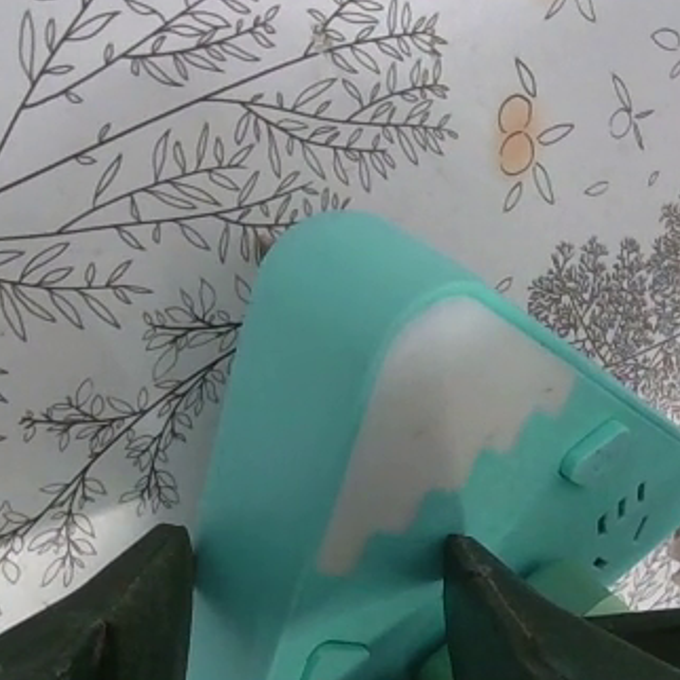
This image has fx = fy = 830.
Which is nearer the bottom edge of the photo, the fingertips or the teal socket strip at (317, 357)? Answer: the fingertips
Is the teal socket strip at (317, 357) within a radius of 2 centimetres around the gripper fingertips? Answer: no
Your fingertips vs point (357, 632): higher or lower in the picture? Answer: higher
